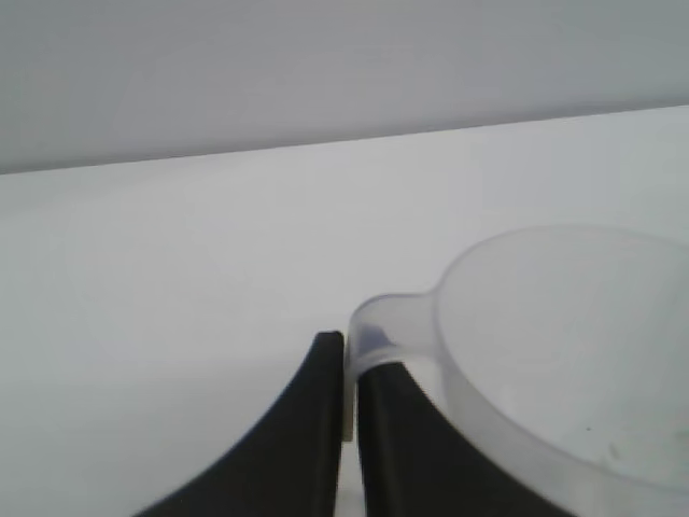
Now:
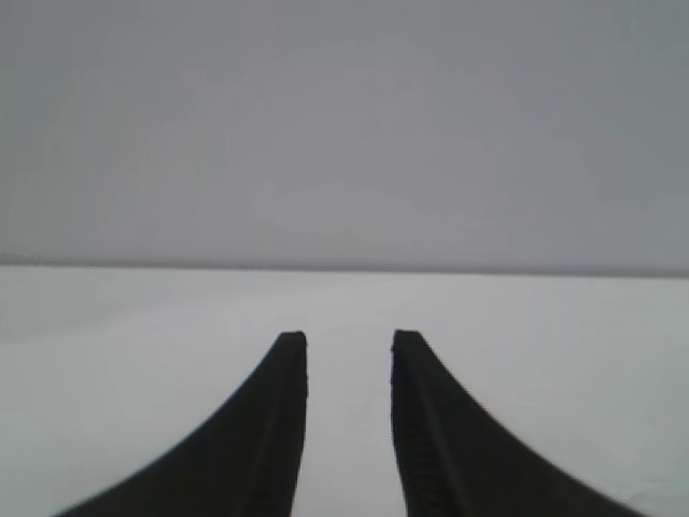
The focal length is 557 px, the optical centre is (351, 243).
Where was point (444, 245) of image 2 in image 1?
[361, 101]
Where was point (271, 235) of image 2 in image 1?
[142, 113]
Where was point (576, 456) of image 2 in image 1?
[509, 341]
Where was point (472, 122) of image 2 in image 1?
out of view
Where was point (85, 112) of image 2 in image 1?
out of view
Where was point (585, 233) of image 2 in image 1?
[537, 61]
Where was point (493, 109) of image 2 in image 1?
out of view
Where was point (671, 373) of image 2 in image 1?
[644, 223]
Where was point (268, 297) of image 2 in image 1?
[140, 191]
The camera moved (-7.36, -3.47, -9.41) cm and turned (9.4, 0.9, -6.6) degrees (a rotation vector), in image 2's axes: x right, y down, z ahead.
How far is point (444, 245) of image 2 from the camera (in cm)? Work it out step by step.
Match in image 1: (361, 101)
Lens distortion: small
Corrected for the turn = (361, 101) rotated by (-9.4, -0.9, 6.6) degrees = (363, 197)
Shift in x = 363 - 444 = -81 px
Pixels from centre = 363 - 351 = 12 px
Depth = (focal length * move right - pixels from centre * move ahead) / shift = (557 * (-7.36) - 12 * (-9.41)) / (-81) = (-4099.52 - (-112.92)) / (-81) = -3986.6 / (-81) = 49.2 cm
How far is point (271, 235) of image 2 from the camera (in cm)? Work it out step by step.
Match in image 1: (142, 113)
Lens distortion: small
Corrected for the turn = (142, 113) rotated by (-9.4, -0.9, 6.6) degrees = (149, 183)
Shift in x = 149 - 271 = -122 px
Pixels from centre = 149 - 351 = -202 px
Depth = (focal length * move right - pixels from centre * move ahead) / shift = (557 * (-7.36) - (-202) * (-9.41)) / (-122) = (-4099.52 - 1900.82) / (-122) = -6000.34 / (-122) = 49.2 cm
